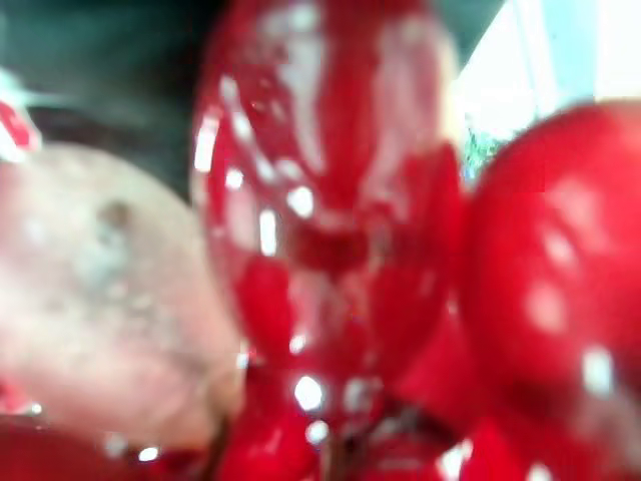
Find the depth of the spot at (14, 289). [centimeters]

9.0 cm

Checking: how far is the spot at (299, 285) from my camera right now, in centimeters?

9.0 cm

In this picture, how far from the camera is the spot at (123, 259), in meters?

0.100 m

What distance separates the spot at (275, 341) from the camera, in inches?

3.7 in

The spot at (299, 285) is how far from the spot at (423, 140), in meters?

0.061 m

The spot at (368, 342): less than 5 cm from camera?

no

